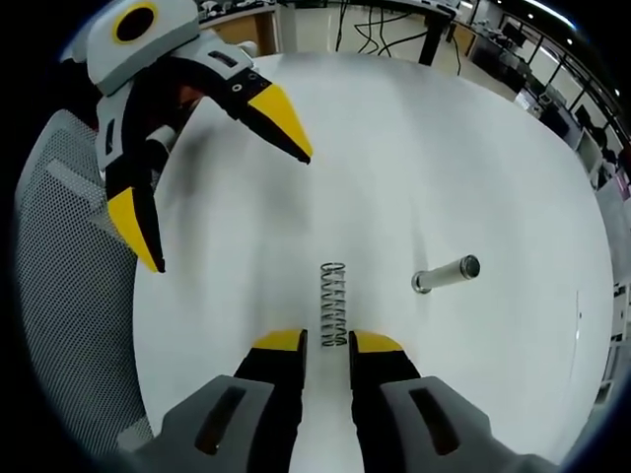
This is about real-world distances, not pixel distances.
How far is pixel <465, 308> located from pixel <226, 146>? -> Best guess: 25.8 cm.
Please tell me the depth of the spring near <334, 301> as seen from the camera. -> It's roughly 13.1 cm from the lens.
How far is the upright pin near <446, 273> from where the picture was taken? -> That's 9.6 cm.
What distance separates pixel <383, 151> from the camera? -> The camera is 17.3 cm from pixel <383, 151>.
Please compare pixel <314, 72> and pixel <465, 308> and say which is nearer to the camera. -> Pixel <465, 308> is closer.
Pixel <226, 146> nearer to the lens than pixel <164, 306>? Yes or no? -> No
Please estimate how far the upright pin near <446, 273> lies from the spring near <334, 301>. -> ~7.1 cm
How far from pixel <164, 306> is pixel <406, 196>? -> Straight line: 21.8 cm.
